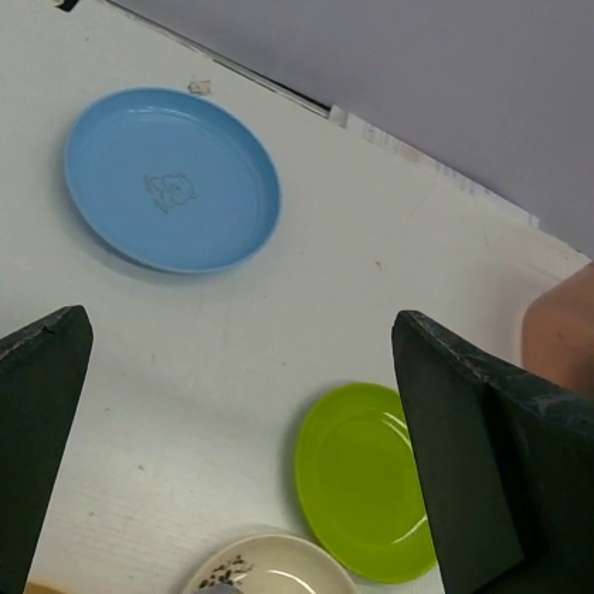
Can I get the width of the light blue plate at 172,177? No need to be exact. 195 mm
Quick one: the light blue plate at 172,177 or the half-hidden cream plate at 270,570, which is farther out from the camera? the light blue plate
